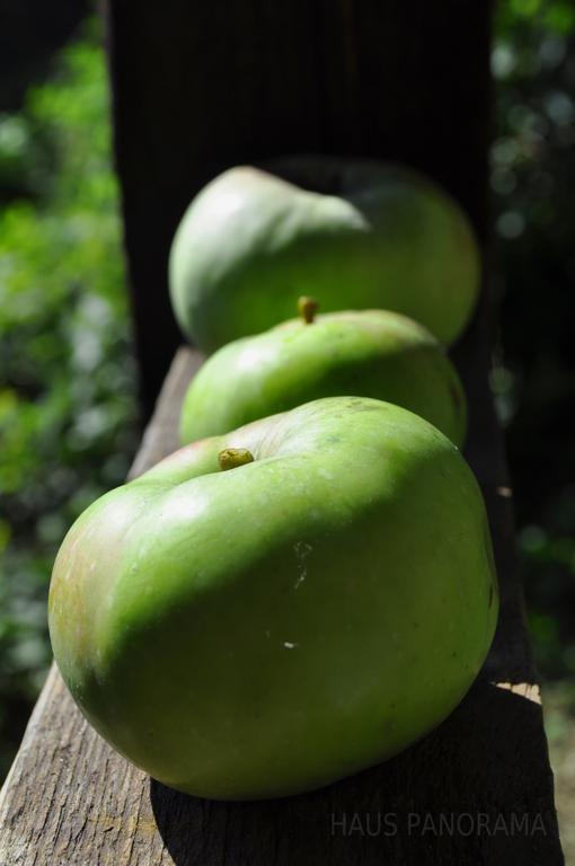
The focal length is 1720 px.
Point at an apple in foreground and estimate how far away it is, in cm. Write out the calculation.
Location: (279, 600)
Edge pixels: (72, 695), (481, 509)
Size in the image = √((481 − 72)² + (695 − 509)²) = 449 px
True size ≈ 9.2 cm
Depth = focal length × true size / size in the image = 1720 × 9.2 / 449 = 35.2 cm
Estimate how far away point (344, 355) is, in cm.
44.6
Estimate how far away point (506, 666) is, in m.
0.408
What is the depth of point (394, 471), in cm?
36.1
